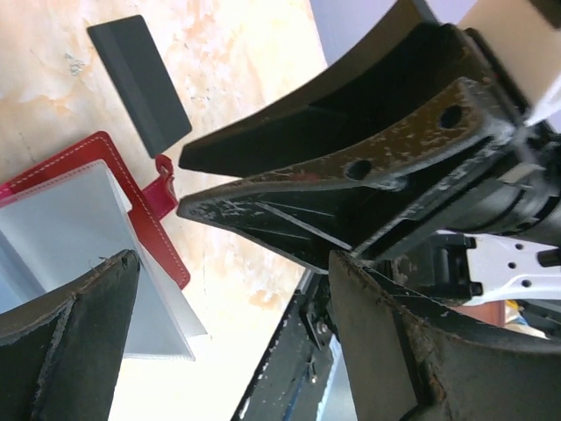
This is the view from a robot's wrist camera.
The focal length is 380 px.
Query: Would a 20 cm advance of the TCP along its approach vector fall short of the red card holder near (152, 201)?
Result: No.
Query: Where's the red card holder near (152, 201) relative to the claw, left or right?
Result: Left, I think.
